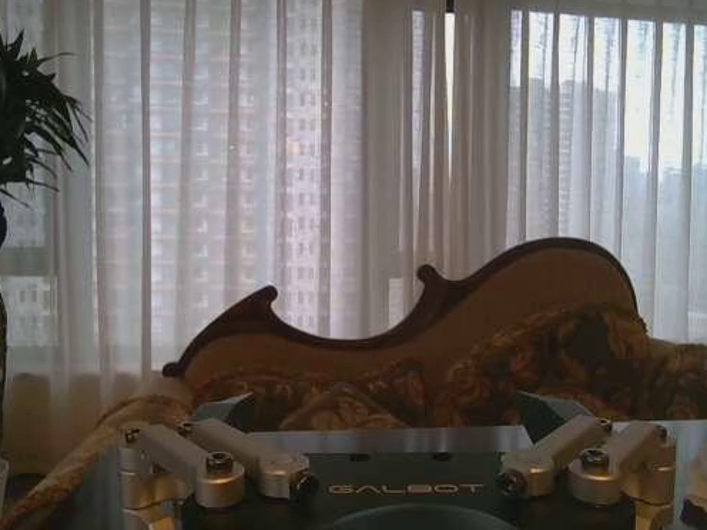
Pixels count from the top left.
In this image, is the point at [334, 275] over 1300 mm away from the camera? yes
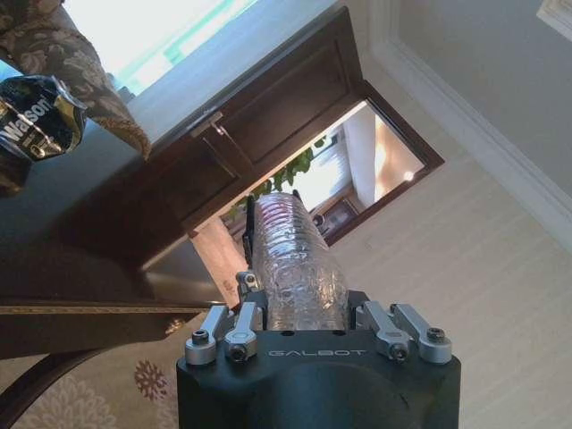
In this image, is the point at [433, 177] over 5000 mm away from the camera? no
